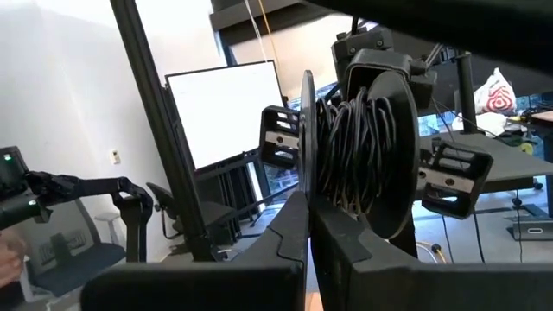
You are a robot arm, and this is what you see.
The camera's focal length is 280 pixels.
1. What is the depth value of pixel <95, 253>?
Depth: 87.0 inches.
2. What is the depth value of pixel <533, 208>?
Depth: 86.3 inches.
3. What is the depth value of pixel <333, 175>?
Depth: 4.2 inches.
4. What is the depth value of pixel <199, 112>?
Depth: 101.9 inches.
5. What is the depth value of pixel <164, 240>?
Depth: 115.3 inches.
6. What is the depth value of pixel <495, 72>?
Depth: 103.9 inches.
